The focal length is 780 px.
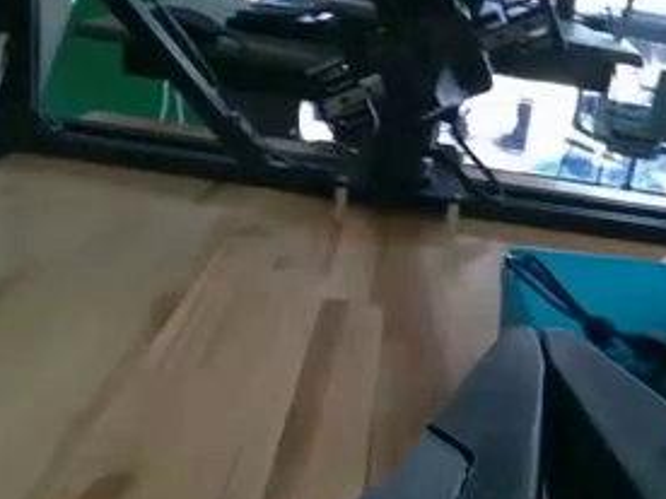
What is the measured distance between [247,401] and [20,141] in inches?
18.30

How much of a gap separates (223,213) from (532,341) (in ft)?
2.028

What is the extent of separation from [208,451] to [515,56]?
1.122 feet

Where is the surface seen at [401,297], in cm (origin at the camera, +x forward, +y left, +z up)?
(58.0, -5.3, -3.6)

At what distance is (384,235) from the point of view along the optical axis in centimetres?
69.2

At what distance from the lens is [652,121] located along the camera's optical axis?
304.8 cm

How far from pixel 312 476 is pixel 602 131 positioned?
3099 millimetres

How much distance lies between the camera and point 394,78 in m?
0.569

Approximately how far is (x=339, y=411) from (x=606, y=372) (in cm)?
36.2

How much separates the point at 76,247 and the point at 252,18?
72.1 centimetres

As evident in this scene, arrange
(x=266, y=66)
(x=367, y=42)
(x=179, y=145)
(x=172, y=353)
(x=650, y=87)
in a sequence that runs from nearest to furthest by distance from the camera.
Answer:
(x=172, y=353)
(x=367, y=42)
(x=179, y=145)
(x=266, y=66)
(x=650, y=87)

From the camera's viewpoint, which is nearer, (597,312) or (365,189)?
(597,312)

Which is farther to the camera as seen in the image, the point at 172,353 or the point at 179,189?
the point at 179,189

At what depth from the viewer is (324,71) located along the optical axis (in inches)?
23.15

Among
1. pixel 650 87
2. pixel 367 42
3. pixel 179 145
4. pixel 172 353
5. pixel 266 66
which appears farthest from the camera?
pixel 650 87

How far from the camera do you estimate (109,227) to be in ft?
2.130

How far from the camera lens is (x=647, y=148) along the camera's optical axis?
3.054 metres

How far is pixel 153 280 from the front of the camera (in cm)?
56.6

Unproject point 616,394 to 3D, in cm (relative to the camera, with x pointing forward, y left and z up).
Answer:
(7.9, -3.0, -1.5)

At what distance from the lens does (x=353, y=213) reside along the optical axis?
737 mm

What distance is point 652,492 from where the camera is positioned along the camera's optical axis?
0.060 metres

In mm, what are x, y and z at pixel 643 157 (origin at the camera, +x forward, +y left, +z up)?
(3090, -1292, 382)

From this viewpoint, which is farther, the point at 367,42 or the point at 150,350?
the point at 367,42
